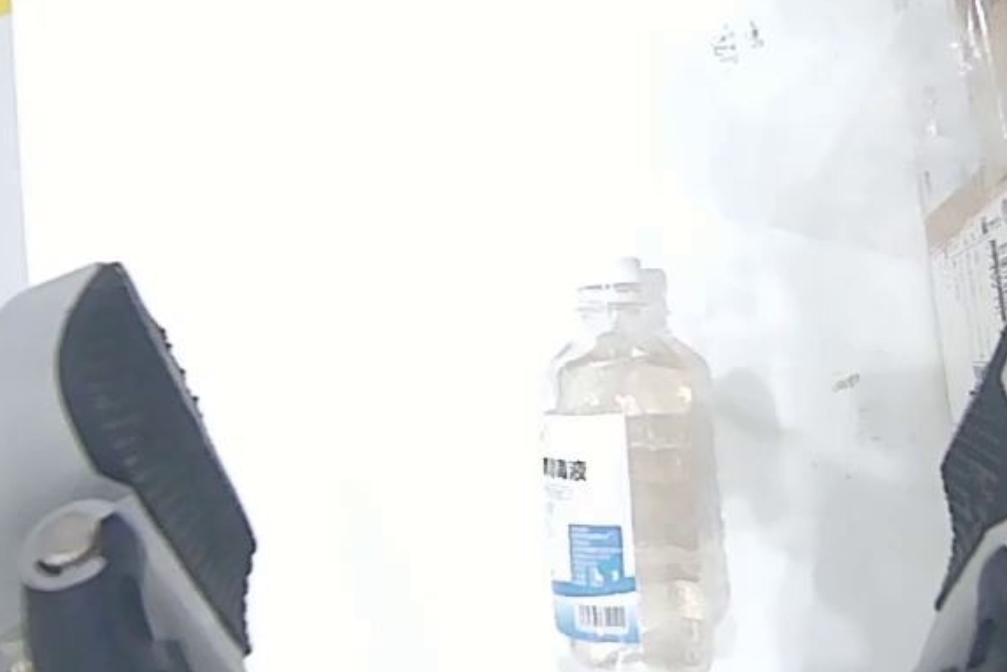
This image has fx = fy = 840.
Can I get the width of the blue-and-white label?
About 26mm.
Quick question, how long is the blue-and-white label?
About 70mm.
